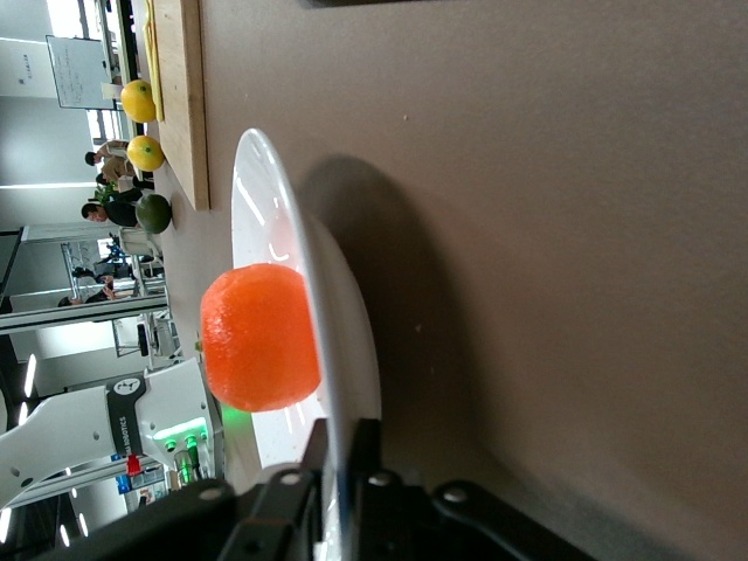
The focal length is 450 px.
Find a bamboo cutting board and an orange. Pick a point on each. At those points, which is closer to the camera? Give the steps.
Bamboo cutting board: pixel (193, 168), depth ~ 50.2 cm
Orange: pixel (255, 320), depth ~ 18.0 cm
Comparison: 18.0 < 50.2
Answer: orange
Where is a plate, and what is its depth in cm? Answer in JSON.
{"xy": [271, 230], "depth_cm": 24.5}
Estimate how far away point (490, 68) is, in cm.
12.4
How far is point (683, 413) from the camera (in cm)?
9.1
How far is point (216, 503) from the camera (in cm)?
11.0
